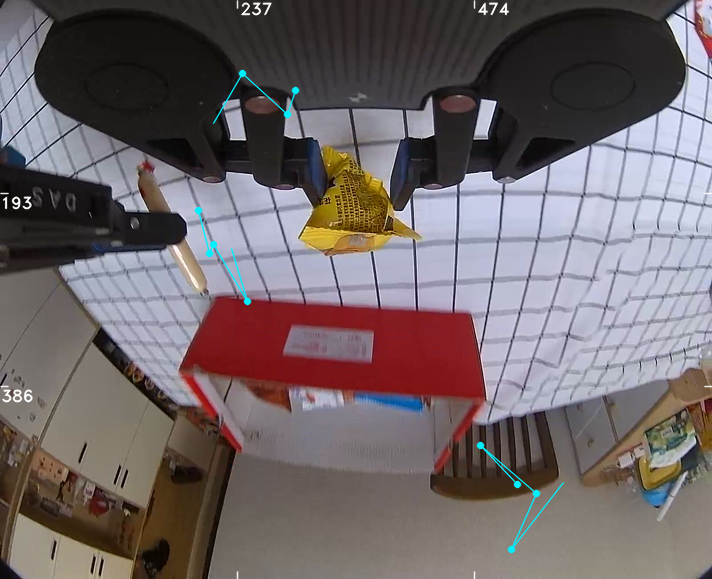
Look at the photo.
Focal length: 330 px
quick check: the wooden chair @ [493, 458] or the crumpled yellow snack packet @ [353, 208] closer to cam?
the crumpled yellow snack packet
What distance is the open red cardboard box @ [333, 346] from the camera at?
30.0 cm
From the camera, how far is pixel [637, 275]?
28.4 cm
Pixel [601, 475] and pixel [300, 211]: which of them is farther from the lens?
pixel [601, 475]
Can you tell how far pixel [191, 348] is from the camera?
29.3 cm
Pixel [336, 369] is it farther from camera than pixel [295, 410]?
nope
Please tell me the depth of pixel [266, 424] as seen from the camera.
44.5 cm
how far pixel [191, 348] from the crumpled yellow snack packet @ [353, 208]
24.3 cm
